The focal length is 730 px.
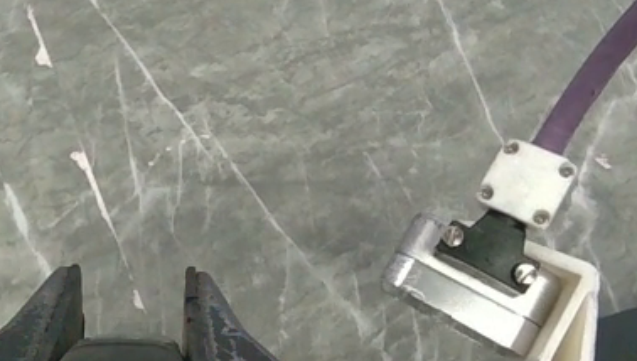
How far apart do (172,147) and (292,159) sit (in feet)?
0.203

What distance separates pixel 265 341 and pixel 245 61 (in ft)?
0.547

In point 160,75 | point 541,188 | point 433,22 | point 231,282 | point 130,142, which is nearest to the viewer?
point 541,188

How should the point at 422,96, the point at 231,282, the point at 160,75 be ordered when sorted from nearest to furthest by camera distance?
1. the point at 231,282
2. the point at 160,75
3. the point at 422,96

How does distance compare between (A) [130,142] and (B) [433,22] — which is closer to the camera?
(A) [130,142]

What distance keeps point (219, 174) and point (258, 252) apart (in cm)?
4.7

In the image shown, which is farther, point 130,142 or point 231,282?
point 130,142

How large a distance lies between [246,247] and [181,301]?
0.043m

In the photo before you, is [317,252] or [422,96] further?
[422,96]

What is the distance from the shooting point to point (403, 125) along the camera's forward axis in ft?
1.342

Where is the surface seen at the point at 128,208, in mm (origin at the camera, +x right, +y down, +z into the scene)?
(-92, 13, 343)

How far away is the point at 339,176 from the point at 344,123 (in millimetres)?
35

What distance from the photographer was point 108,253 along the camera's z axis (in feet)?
1.074

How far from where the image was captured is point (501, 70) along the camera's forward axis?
0.449m

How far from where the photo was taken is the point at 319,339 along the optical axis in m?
0.327

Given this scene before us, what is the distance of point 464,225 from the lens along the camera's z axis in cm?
20.1

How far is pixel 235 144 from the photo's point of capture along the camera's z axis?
1.242ft

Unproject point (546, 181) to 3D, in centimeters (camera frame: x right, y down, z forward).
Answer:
(5.3, 0.0, 18.9)

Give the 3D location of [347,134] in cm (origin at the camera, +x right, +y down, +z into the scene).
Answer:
(1.4, -2.4, 39.8)

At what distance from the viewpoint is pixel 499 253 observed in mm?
196

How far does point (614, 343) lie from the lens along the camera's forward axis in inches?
12.99

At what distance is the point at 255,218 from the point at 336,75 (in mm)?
109

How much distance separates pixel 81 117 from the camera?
36.7cm
